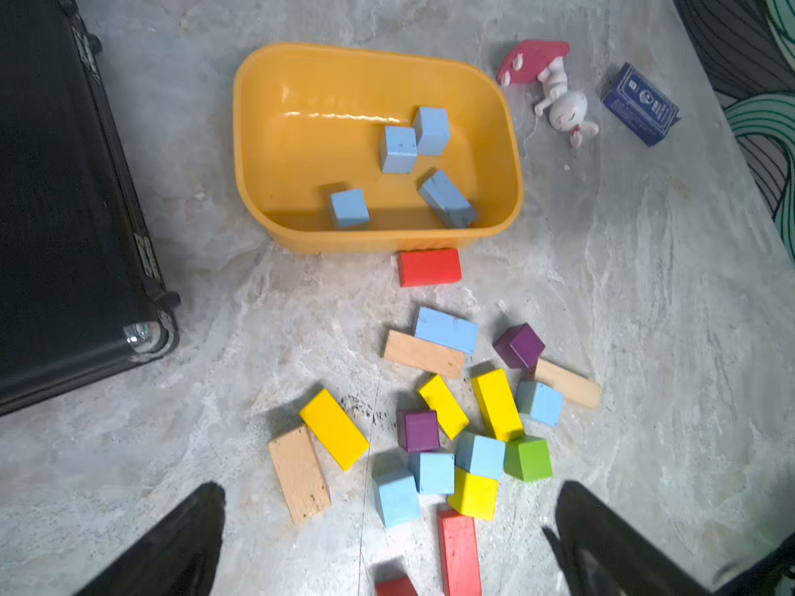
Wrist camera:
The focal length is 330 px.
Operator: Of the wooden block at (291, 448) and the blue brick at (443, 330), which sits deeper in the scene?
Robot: The blue brick.
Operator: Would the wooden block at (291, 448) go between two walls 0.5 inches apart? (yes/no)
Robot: No.
